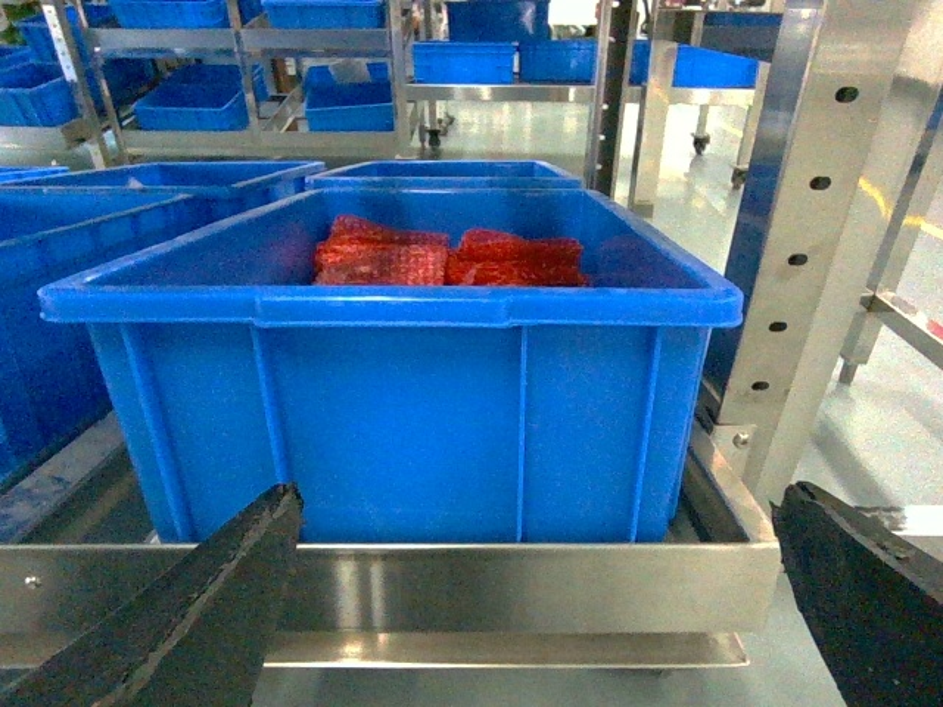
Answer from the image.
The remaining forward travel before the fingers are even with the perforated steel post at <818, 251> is 0.288 meters.
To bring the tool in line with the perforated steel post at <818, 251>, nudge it right.
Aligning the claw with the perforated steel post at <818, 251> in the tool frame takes 0.200 meters to the right and 0.056 meters down.
